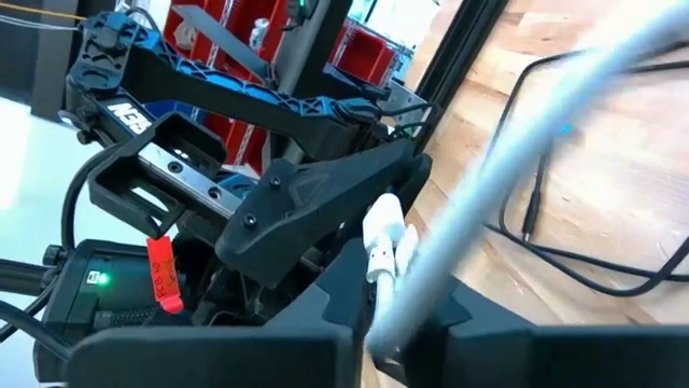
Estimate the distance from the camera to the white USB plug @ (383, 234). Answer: 10.2 centimeters
